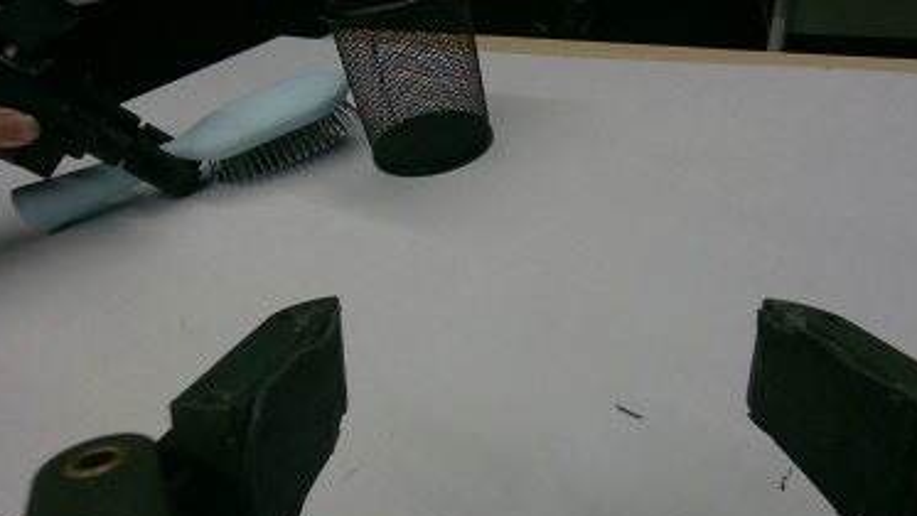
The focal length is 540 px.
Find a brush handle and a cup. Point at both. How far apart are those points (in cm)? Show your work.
Brush handle: pixel (65, 197), depth: about 34.4 cm
Cup: pixel (404, 40), depth: about 28.4 cm
Gap across the image: about 24.3 cm
Depth gap = 34.4 - 28.4 = 6.0 cm
Total distance = sqrt(gap across the image^2 + depth gap^2) = sqrt(24.3^2 + 6.0^2) = 25.0 cm
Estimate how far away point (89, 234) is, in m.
0.34
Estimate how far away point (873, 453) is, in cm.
7.1
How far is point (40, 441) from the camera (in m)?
0.22
